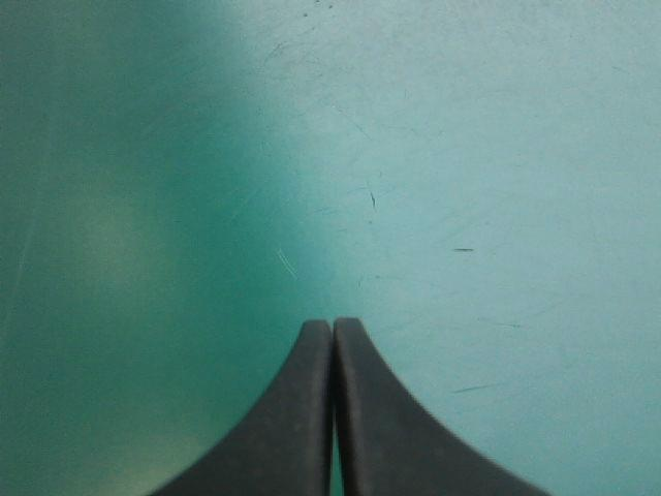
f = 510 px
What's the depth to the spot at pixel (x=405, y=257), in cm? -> 24.8 centimetres.
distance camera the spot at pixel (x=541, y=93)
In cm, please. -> 27.9 centimetres.
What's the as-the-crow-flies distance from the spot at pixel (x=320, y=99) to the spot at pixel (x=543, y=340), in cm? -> 17.3 centimetres.
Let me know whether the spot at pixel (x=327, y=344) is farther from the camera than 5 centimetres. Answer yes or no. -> Yes.
